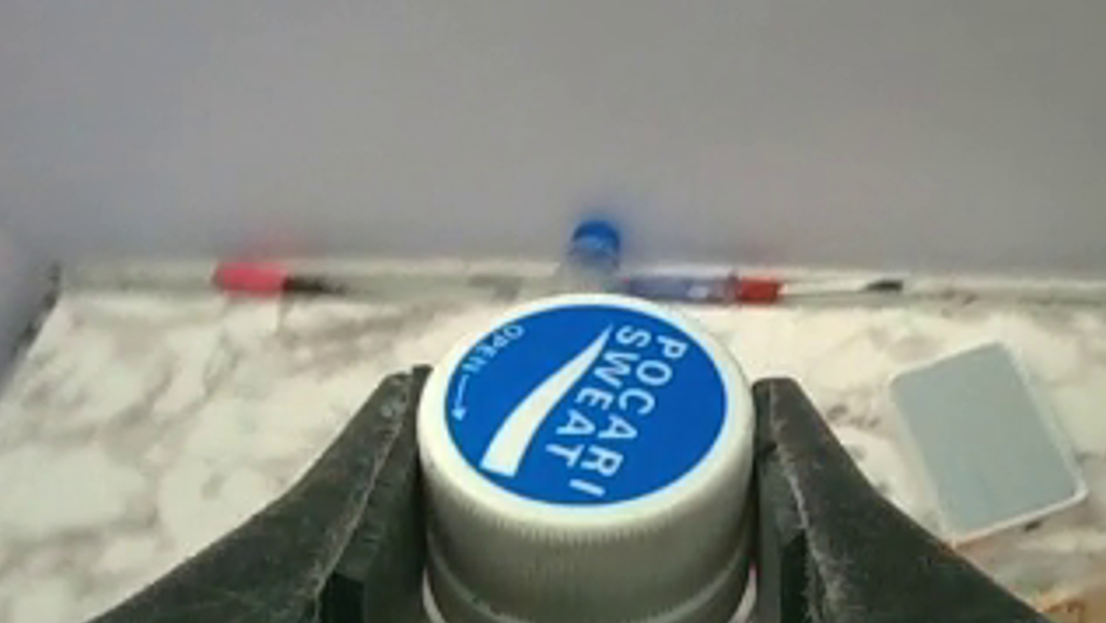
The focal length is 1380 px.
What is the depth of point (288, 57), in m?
0.770
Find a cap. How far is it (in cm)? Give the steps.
Position in the image: (582, 428)
Edges: (428, 504), (747, 504)
Size in the image = 747 - 428 = 319 px
Actual size ≈ 2.8 cm
Depth = focal length * actual size / size in the image = 1380 * 2.8 / 319 = 12.1 cm
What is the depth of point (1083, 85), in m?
0.662
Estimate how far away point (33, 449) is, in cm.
86.7
